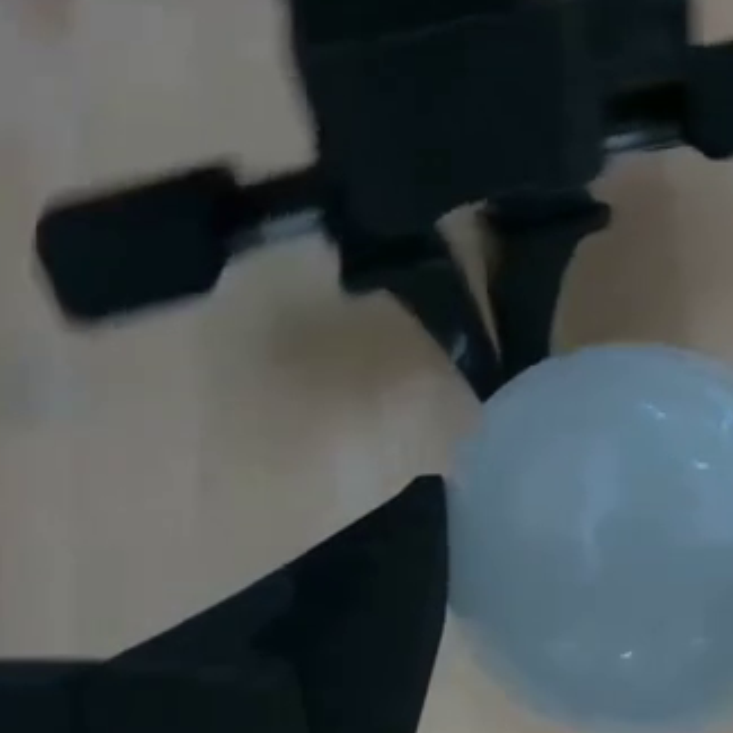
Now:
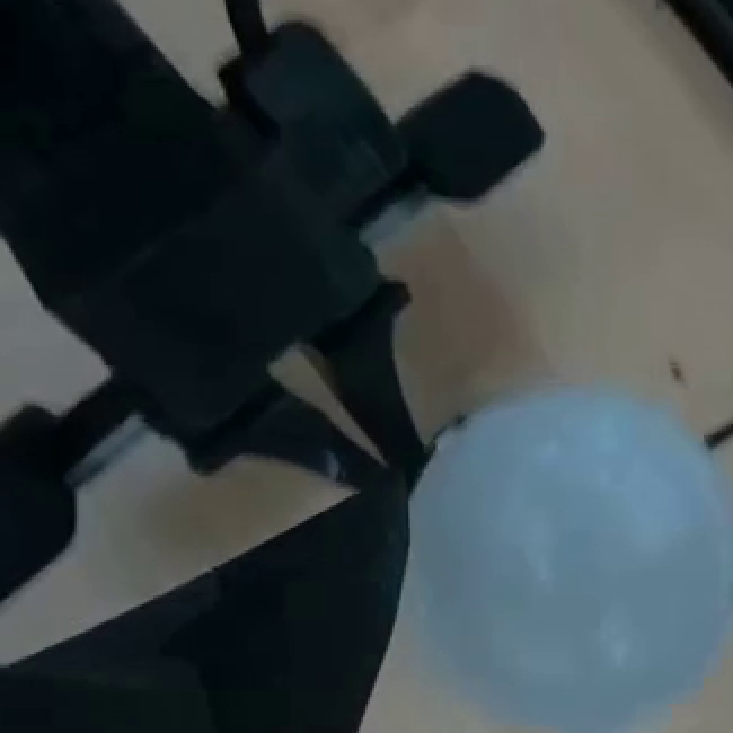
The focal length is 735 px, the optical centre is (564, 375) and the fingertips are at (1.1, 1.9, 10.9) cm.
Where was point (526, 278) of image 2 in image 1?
[717, 274]
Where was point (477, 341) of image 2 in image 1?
[640, 310]
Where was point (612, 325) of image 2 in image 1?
out of view
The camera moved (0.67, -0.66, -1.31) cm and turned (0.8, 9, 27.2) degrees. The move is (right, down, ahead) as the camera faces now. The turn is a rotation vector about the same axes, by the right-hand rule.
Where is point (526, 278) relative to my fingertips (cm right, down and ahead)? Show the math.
In image 1: (717, 274)
Lens distortion: small
Corrected for the turn = (717, 274) rotated by (-0.8, -9, -27.2) degrees = (544, 254)
Shift in y = 254 - 278 = -24 px
Pixels from centre = 254 - 375 = -121 px
Depth = (focal length * move down - pixels from centre * move ahead) / shift = (735 * (-0.66) - (-121) * (-1.31)) / (-24) = (-485.1 - 158.51) / (-24) = -643.61 / (-24) = 26.8 cm
Right of the camera = (x - centre x) * depth / focal length = (526 - 564) * 26.8 / 735 = -1.4 cm
Down from the camera = (y - centre y) * depth / focal length = (278 - 375) * 26.8 / 735 = -3.5 cm
From the fingertips = (right, down, depth) - fingertips = (-1.4, -3.5, 26.8) - (1.1, 1.9, 10.9) = (-2.5, -5.4, 15.9) cm
Between the fingers? no
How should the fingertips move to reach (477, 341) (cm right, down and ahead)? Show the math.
In image 1: (640, 310)
Lens distortion: small
Corrected for the turn = (640, 310) rotated by (-0.8, -9, -27.2) degrees = (493, 319)
Shift in y = 319 - 341 = -22 px
Pixels from centre = 319 - 375 = -56 px
Depth = (focal length * move down - pixels from centre * move ahead) / shift = (735 * (-0.66) - (-56) * (-1.31)) / (-22) = (-485.1 - 73.36) / (-22) = -558.46 / (-22) = 25.4 cm
Right of the camera = (x - centre x) * depth / focal length = (477 - 564) * 25.4 / 735 = -3.0 cm
Down from the camera = (y - centre y) * depth / focal length = (341 - 375) * 25.4 / 735 = -1.2 cm
From the fingertips = (right, down, depth) - fingertips = (-3.0, -1.2, 25.4) - (1.1, 1.9, 10.9) = (-4.1, -3.1, 14.5) cm
Between the fingers? no
